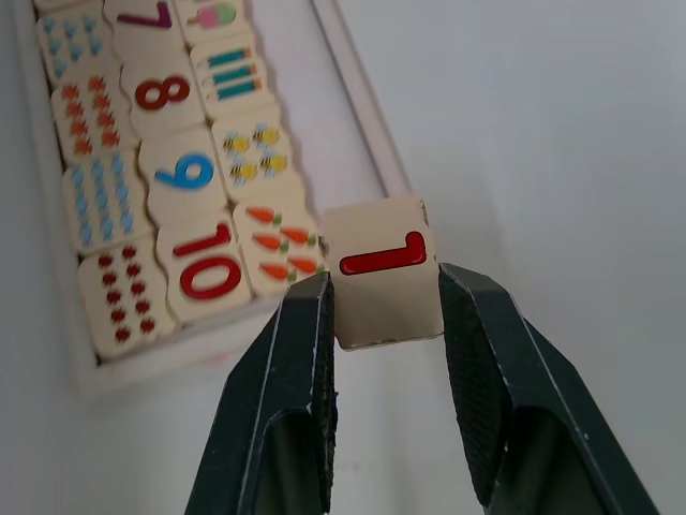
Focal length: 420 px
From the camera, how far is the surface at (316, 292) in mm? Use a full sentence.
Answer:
The range from the camera to the surface at (316, 292) is 87 mm.
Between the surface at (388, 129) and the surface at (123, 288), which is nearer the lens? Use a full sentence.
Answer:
Of the surface at (123, 288) and the surface at (388, 129), nearest the camera position is the surface at (123, 288).
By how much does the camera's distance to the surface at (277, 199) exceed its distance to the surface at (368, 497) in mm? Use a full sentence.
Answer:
The camera's distance to the surface at (277, 199) is greater than its distance to the surface at (368, 497) by 22 mm.
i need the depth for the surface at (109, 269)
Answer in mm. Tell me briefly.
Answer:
The scene depth at the surface at (109, 269) is 146 mm.
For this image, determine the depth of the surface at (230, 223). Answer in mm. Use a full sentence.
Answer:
The camera sees the surface at (230, 223) at a depth of 151 mm.
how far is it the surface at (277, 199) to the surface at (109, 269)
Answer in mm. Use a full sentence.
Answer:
From the surface at (277, 199) to the surface at (109, 269) it is 64 mm.
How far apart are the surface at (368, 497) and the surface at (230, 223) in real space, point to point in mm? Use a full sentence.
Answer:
The real-world distance between the surface at (368, 497) and the surface at (230, 223) is approximately 102 mm.
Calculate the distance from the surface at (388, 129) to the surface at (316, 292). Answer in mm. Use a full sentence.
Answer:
Between the surface at (388, 129) and the surface at (316, 292), the distance is 102 mm.
